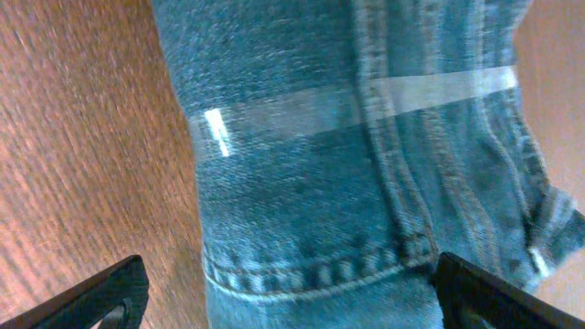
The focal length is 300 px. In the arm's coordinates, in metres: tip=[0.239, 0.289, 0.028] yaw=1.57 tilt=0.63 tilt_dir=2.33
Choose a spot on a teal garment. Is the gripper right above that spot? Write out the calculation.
Teal garment: at (370, 170)
Where the gripper would land: (290, 270)
Offset right in the picture ≈ 0.020 m
Offset up in the picture ≈ 0.033 m
Picture right, in the arm's axes = (cos(yaw), sin(yaw)) = (cos(1.57), sin(1.57)) = (0.001, 1.000)
Picture up, in the arm's axes = (-sin(yaw), cos(yaw)) = (-1.000, 0.001)
Move = offset right × picture right + offset up × picture up = 0.020 × (0.001, 1.000) + 0.033 × (-1.000, 0.001) = (-0.033, 0.020) m
Target = tip + move = (0.239, 0.289) + (-0.033, 0.020) = (0.206, 0.309) m
Length of the move = √((-0.033)² + 0.020²) = 0.039 m
Lined up (within 0.02 m)? 0.039 ≥ 0.02, so no
